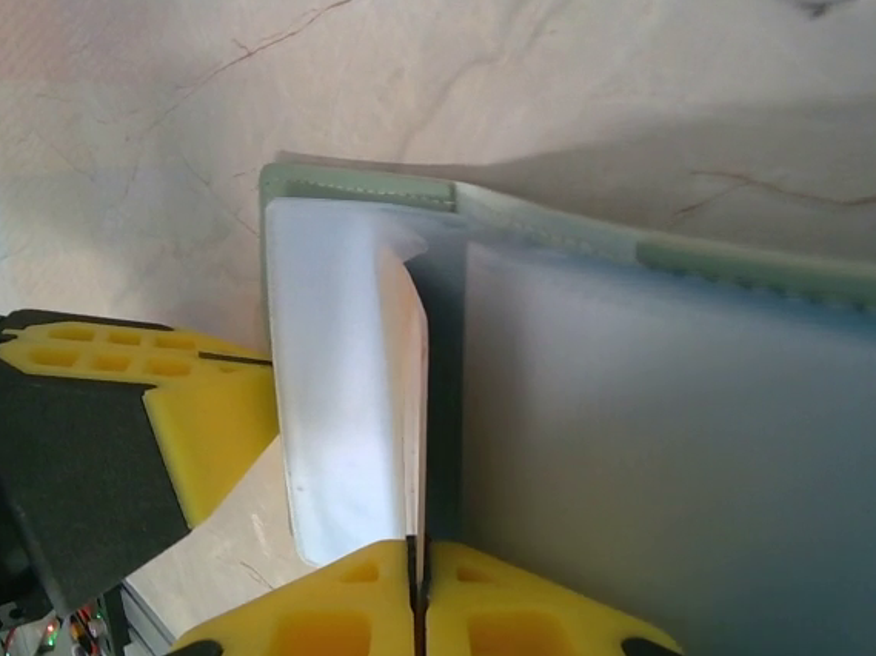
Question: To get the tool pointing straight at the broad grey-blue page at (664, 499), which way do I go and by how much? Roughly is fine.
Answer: Move 4 cm right and 1 cm up to align with the broad grey-blue page at (664, 499).

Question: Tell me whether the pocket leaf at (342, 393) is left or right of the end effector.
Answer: Pretty sure it's left.

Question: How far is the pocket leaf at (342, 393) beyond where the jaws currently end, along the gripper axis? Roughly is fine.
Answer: Roughly 5 cm.

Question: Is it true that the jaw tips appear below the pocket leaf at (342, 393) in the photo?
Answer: Yes.

